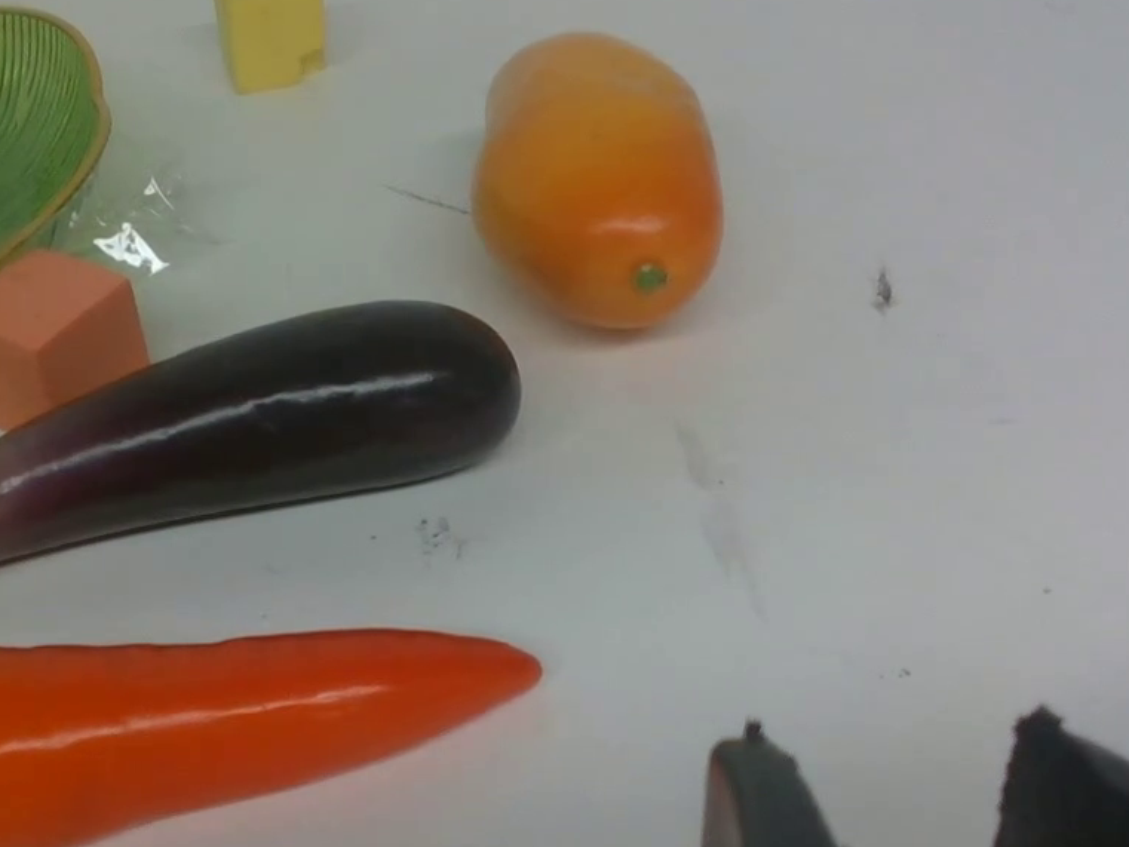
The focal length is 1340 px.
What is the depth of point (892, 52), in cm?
47.7
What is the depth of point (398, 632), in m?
0.282
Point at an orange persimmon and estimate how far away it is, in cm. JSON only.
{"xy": [597, 211], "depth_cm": 33.3}
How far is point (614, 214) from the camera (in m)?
0.332
